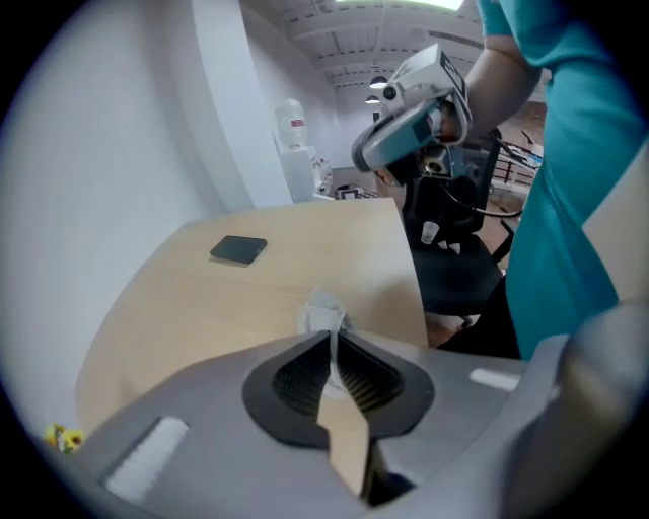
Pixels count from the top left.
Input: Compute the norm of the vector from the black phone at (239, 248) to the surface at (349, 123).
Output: 454.8 centimeters.
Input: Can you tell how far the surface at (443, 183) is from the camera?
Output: 53.3 centimeters.
